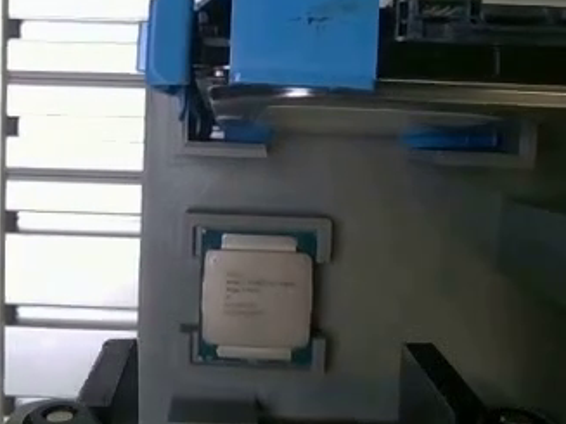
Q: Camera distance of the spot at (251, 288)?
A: 26.7 cm
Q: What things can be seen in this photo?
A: A computer processor on a grey surface with raised brackets, blue and black parts at the top, bright slats on the left, and dark gripper fingers at the bottom.
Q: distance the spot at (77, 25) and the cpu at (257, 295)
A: 13.3 cm
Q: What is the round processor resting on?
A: It's square, not round; it rests on a grey surface.
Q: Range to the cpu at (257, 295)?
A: 26.7 cm
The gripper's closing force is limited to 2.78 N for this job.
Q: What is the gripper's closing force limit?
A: 2.78 N
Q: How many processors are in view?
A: Just one.
